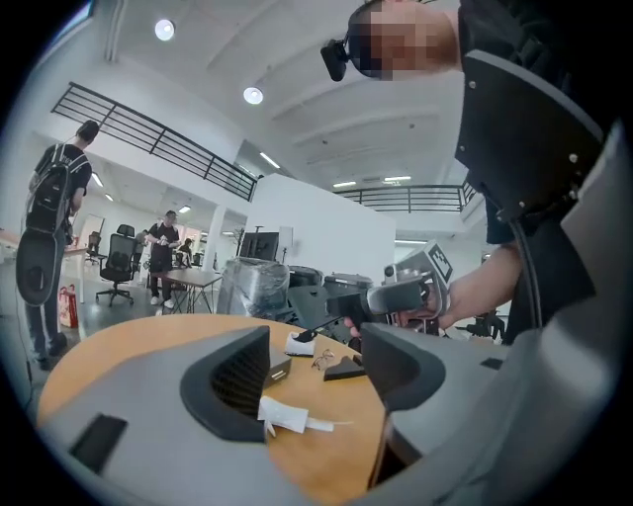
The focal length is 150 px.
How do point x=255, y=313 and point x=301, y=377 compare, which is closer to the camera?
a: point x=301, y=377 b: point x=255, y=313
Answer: a
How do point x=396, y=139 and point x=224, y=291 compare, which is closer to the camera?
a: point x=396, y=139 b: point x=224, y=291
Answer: b
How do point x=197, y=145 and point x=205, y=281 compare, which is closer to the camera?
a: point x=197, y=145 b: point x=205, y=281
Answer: b
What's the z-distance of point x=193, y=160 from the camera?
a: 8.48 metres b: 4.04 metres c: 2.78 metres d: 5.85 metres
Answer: b
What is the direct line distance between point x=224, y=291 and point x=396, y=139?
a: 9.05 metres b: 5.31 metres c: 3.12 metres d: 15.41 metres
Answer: a
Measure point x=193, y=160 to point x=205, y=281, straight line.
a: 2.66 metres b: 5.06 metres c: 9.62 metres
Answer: b
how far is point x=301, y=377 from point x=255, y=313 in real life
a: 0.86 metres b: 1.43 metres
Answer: b
